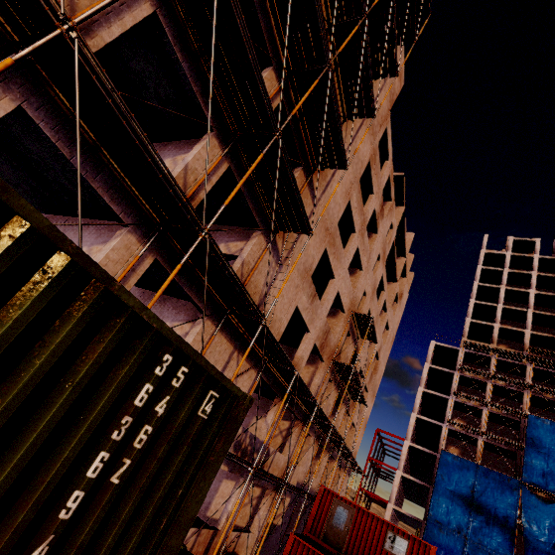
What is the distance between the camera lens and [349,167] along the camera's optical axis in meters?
19.0

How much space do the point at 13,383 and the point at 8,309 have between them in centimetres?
40

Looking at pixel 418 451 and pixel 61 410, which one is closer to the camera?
pixel 61 410

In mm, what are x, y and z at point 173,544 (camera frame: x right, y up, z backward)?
(-931, -2386, -2688)

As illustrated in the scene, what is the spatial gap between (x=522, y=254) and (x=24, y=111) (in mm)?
73463

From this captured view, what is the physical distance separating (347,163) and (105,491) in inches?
554

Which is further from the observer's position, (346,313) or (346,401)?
(346,401)

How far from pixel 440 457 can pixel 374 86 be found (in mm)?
41625

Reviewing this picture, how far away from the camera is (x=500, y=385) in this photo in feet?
145

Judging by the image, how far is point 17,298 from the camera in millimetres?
1568

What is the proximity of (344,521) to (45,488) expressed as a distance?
65.1 feet

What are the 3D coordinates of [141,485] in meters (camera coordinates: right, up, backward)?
(-1.05, -1.61, -2.33)

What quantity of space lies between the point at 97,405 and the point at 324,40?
40.7 ft

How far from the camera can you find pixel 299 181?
14254 millimetres

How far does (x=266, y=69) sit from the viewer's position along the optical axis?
11417 millimetres

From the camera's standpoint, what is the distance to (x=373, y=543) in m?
15.9

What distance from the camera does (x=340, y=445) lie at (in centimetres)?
2384

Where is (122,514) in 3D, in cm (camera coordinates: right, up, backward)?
(-115, -176, -222)

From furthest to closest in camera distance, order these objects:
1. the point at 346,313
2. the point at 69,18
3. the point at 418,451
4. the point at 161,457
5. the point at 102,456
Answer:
the point at 418,451
the point at 346,313
the point at 69,18
the point at 161,457
the point at 102,456

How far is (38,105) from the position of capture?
5.74 m

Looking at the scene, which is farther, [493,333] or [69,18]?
[493,333]

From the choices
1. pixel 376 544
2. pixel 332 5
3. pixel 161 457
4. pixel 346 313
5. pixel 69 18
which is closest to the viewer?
pixel 161 457

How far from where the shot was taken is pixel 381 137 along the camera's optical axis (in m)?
25.1
